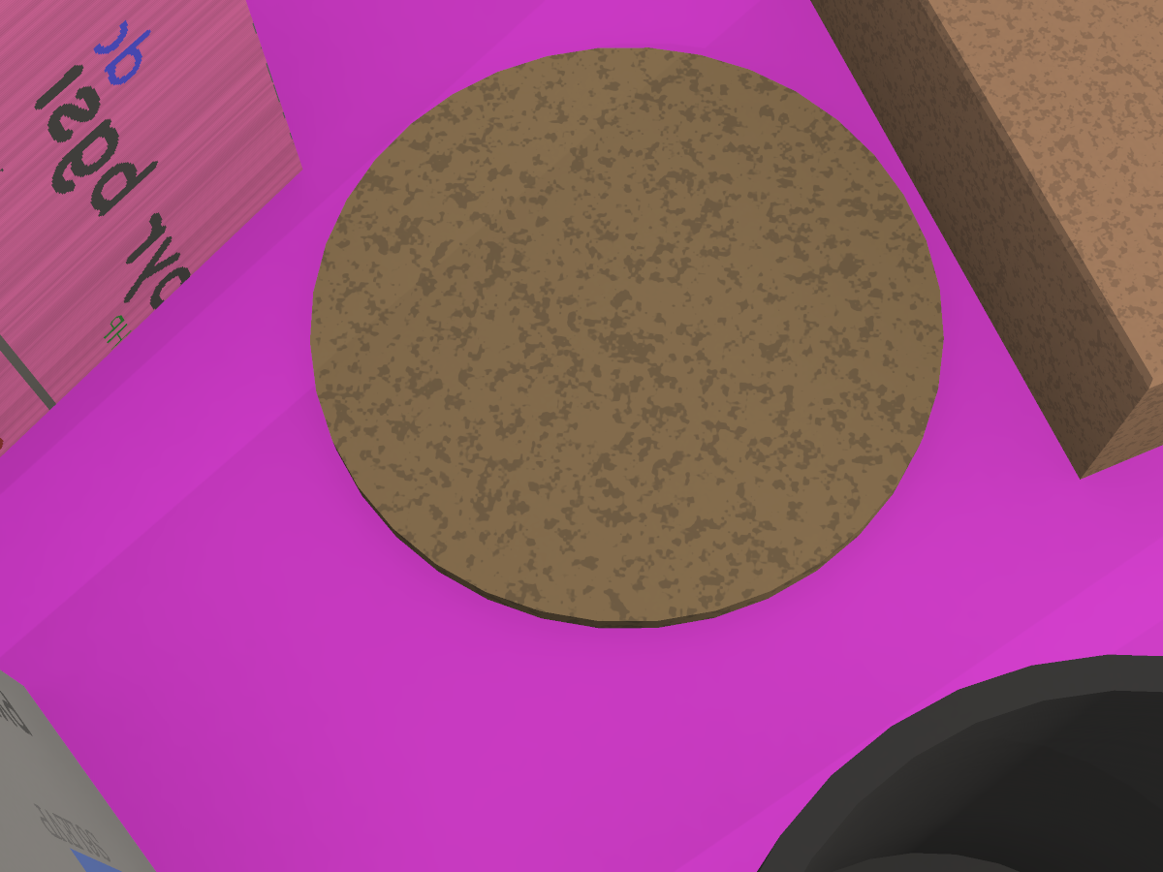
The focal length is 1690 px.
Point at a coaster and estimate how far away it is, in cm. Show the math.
Pixel: (626, 337)
Edges: (310, 337), (943, 337)
Size in pixels = 943 - 310 = 633 px
True size ≈ 9.7 cm
Distance from the camera = focal length · true size / size in pixels = 1690 · 9.7 / 633 = 25.9 cm
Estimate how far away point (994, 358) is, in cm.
26.1
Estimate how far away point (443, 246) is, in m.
0.27
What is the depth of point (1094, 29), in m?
0.24
